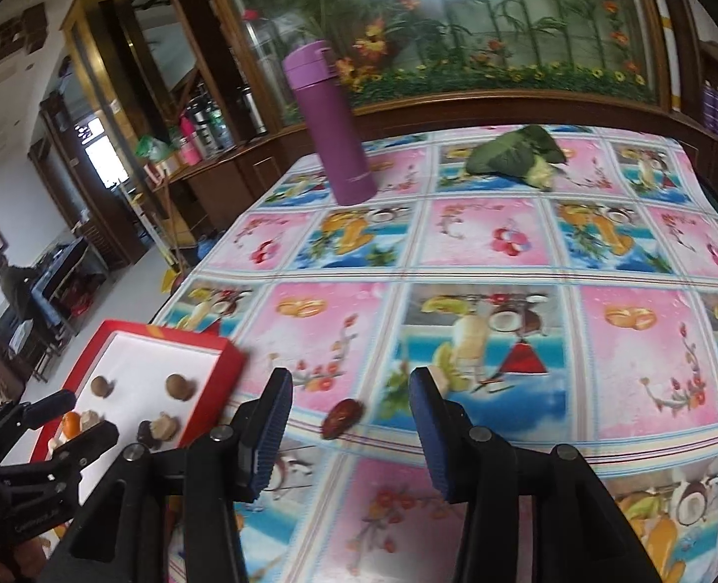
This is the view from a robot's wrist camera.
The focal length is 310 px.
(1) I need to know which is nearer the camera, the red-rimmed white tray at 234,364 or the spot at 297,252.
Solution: The red-rimmed white tray at 234,364
